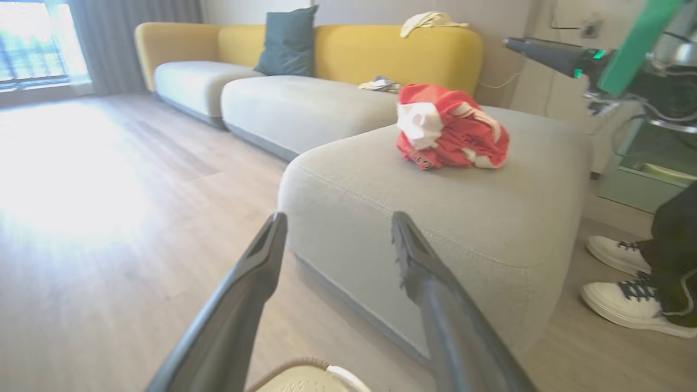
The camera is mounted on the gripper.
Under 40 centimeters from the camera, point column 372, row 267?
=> no
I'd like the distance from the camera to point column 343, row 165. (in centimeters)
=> 55.8 centimeters
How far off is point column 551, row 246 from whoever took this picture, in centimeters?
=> 39.4 centimeters
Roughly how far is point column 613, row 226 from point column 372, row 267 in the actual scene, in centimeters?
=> 122.8 centimeters
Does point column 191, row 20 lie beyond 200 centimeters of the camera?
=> yes
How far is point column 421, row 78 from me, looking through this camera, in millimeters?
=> 1289 millimeters
